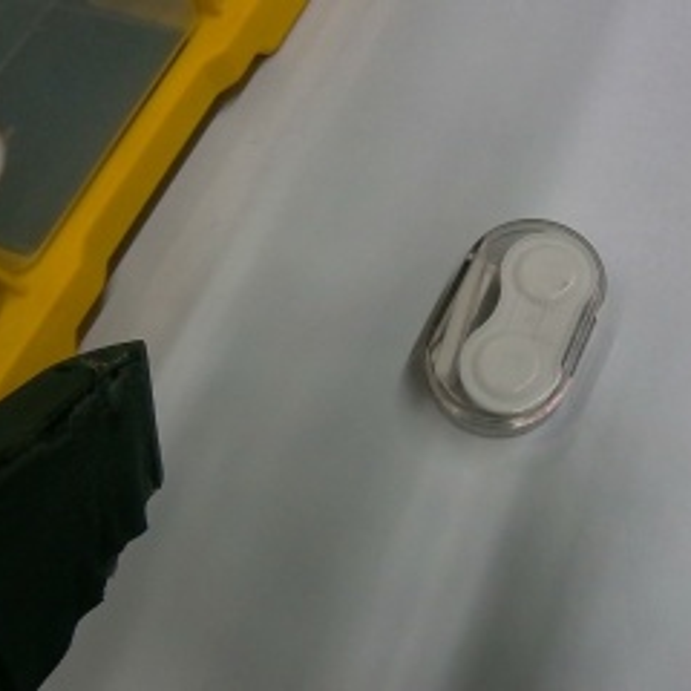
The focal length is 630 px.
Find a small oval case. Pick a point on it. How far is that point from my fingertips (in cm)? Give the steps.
Where the fingertips would meet: pixel (459, 387), depth ≈ 11.4 cm
Small oval case: pixel (516, 326), depth ≈ 17.2 cm
Ahead = object depth - fingertip depth = 17.2 - 11.4 = 5.8 cm
Right of the fingertips ≈ 2.1 cm
Down from the fingertips ≈ -1.3 cm
Distance = √(ahead² + right² + down²) = √(5.8² + 2.1² + (-1.3)²) = 6.3 cm
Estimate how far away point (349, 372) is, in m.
0.19
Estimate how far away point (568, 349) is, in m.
0.17
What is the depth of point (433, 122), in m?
0.23
